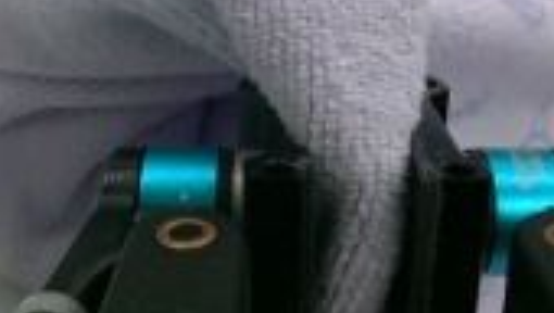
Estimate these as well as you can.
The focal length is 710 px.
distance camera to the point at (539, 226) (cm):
7.5
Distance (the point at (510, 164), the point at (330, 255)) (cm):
2.4
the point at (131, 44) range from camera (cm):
9.3
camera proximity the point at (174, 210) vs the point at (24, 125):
point at (174, 210)
